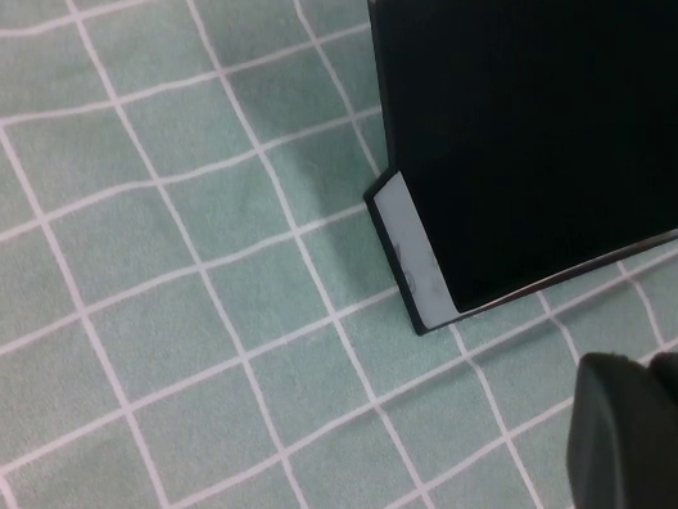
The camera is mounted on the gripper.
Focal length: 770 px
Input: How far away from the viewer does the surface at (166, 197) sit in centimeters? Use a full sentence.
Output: The camera is separated from the surface at (166, 197) by 31.8 cm.
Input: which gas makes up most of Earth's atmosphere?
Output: nitrogen
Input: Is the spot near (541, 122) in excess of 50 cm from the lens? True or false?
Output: false
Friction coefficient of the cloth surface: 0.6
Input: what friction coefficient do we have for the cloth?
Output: 0.6
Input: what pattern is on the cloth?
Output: It has a grid of thin white lines.
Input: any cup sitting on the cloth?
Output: No, there's no cup in view.
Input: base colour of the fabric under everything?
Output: pale green
